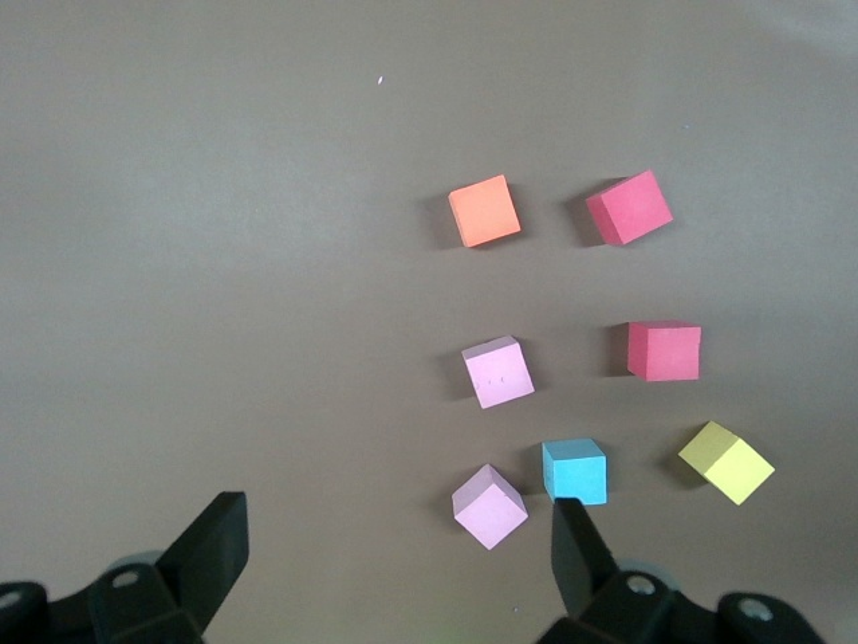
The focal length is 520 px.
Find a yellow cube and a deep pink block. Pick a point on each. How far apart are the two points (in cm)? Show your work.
Yellow cube: at (716, 452), depth ~ 60.2 cm
Deep pink block: at (665, 345), depth ~ 57.6 cm
Gap in the image plane ~ 14.6 cm
Depth gap = 60.2 - 57.6 = 2.6 cm
Straight-line distance = sqrt(gap in the image plane**2 + depth gap**2) = sqrt(14.6**2 + 2.6**2) = 14.8 cm
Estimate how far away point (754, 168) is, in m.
0.61
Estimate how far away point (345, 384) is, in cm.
64.4
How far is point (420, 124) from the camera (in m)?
0.60
